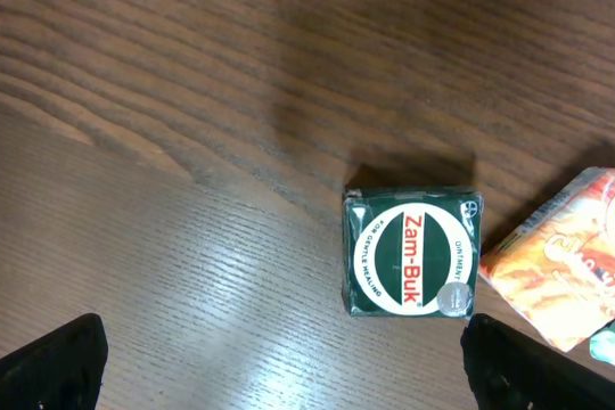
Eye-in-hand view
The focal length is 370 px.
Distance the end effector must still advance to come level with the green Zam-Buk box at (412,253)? approx. 0.076 m
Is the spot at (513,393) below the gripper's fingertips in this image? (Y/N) Y
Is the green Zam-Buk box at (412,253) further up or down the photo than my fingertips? up
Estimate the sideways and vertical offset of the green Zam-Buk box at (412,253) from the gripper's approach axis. right 0.063 m, down 0.025 m
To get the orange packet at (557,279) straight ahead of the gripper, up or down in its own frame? down
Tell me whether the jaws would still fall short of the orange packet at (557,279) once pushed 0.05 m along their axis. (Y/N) Y
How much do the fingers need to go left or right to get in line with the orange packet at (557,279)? right 0.127 m
